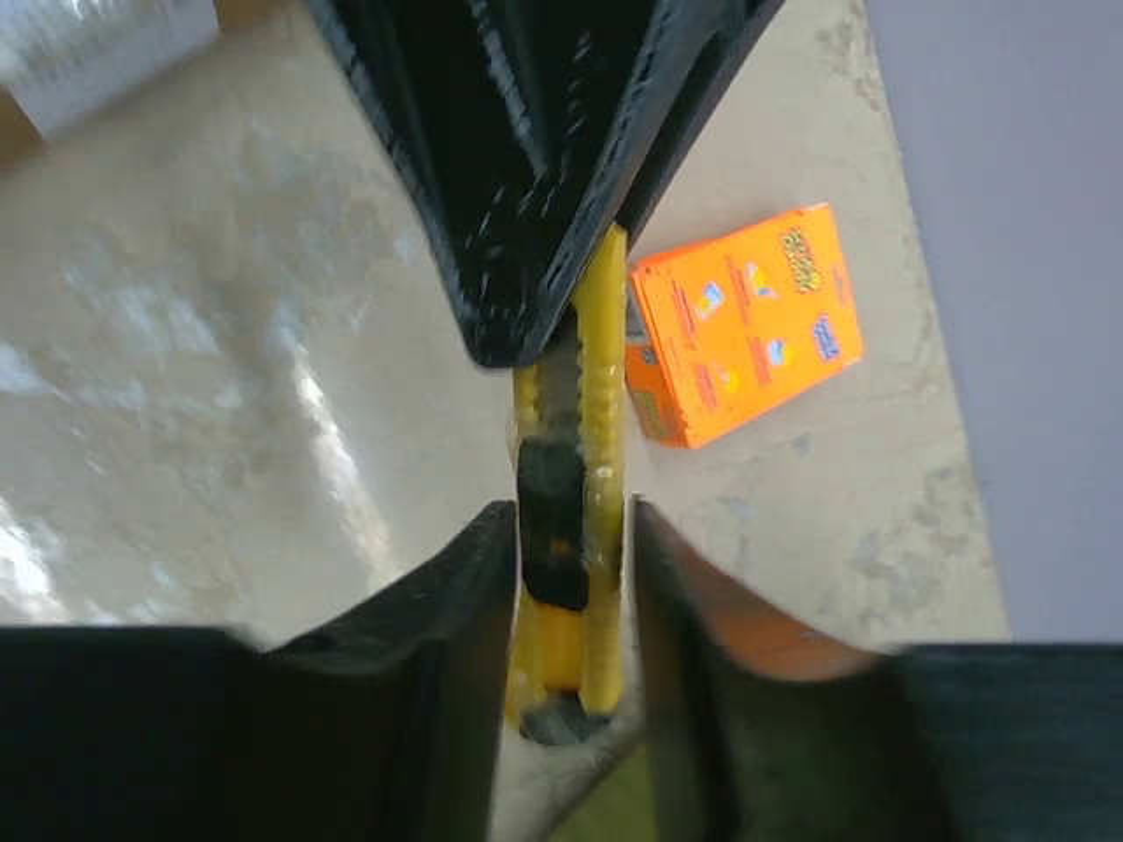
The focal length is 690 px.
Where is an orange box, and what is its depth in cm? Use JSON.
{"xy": [743, 320], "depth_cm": 39.5}
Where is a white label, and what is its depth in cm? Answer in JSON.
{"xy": [92, 71], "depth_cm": 23.4}
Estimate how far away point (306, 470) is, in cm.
32.6
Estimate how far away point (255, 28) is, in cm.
30.5
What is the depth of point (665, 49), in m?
0.09
